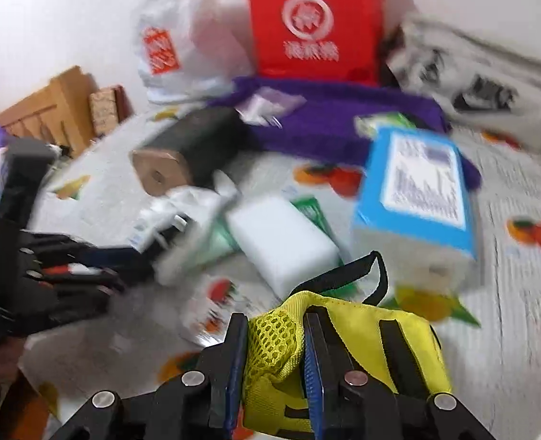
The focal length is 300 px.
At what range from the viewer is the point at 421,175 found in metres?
0.215

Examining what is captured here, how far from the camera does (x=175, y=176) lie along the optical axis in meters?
0.294

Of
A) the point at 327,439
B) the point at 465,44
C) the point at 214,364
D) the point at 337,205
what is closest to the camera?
the point at 327,439

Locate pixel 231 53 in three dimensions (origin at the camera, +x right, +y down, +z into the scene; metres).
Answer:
(-0.076, -0.329, 0.511)

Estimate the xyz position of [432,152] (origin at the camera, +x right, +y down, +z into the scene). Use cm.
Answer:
(14.9, -6.5, 23.8)

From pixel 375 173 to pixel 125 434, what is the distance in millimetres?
228

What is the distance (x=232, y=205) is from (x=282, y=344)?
0.219m

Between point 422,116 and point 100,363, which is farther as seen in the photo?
point 422,116

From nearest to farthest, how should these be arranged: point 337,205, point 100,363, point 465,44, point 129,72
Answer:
point 100,363
point 337,205
point 465,44
point 129,72

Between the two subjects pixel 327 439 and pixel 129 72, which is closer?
pixel 327 439

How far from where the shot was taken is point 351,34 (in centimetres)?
41.3

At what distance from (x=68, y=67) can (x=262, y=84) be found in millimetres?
897

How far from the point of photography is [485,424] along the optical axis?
116 millimetres

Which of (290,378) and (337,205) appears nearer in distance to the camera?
(290,378)

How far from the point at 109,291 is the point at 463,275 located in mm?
251

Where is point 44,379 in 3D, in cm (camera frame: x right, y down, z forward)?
(-20.0, 13.2, 17.1)

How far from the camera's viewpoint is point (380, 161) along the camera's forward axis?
235 millimetres

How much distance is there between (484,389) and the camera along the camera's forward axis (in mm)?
135

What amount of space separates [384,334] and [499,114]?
1.511ft

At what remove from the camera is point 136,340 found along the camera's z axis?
0.654ft

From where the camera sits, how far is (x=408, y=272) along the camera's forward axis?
196mm

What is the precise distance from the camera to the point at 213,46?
0.479 metres

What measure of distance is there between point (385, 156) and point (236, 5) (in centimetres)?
56.3
